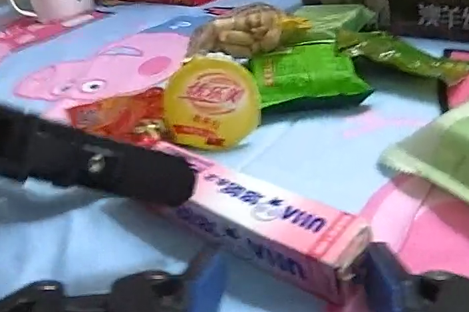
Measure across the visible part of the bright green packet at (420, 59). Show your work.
Physical size ≈ 8.3 cm
Opposite edges: (336, 35), (468, 74)
Size in the image = √((468 − 336)² + (74 − 35)²) = 138 px
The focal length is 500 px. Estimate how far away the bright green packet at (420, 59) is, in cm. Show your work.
Depth = focal length × physical size ÷ size in the image = 500 × 8.3 ÷ 138 = 30.1 cm
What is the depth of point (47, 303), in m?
0.080
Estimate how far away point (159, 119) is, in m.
0.253
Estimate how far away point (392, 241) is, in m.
0.172
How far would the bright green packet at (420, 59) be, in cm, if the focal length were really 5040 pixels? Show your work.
Depth = focal length × physical size ÷ size in the image = 5040 × 8.3 ÷ 138 = 303.1 cm
